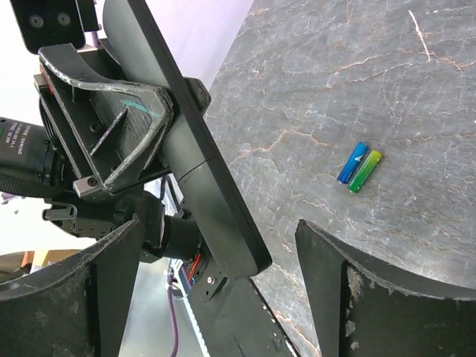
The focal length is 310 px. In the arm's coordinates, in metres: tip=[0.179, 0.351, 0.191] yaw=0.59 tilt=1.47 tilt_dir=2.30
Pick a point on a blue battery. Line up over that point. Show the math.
Blue battery: at (361, 149)
Going straight down, the gripper lands at: (217, 227)
Gap right in the picture ≈ 0.007 m
Gap up in the picture ≈ 0.120 m
Picture right, in the arm's axes = (cos(yaw), sin(yaw)) = (cos(0.59), sin(0.59)) = (0.831, 0.556)
Picture up, in the arm's axes = (-sin(yaw), cos(yaw)) = (-0.556, 0.831)
Move = gap right · picture right + gap up · picture up = 0.007 · (0.831, 0.556) + 0.120 · (-0.556, 0.831) = (-0.061, 0.104) m
Target = tip + move = (0.179, 0.351) + (-0.061, 0.104) = (0.118, 0.455) m
Distance to move = √((-0.061)² + 0.104²) = 0.121 m
Already lined up (within 0.02 m)? 0.121 ≥ 0.02, so no
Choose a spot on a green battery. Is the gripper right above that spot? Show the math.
Green battery: at (375, 157)
Going straight down, the gripper lands at: (217, 227)
Gap right in the picture ≈ 0.017 m
Gap up in the picture ≈ 0.106 m
Picture right, in the arm's axes = (cos(yaw), sin(yaw)) = (cos(0.59), sin(0.59)) = (0.831, 0.556)
Picture up, in the arm's axes = (-sin(yaw), cos(yaw)) = (-0.556, 0.831)
Move = gap right · picture right + gap up · picture up = 0.017 · (0.831, 0.556) + 0.106 · (-0.556, 0.831) = (-0.045, 0.098) m
Target = tip + move = (0.179, 0.351) + (-0.045, 0.098) = (0.134, 0.449) m
Distance to move = √((-0.045)² + 0.098²) = 0.108 m
Lined up (within 0.02 m)? 0.108 ≥ 0.02, so no
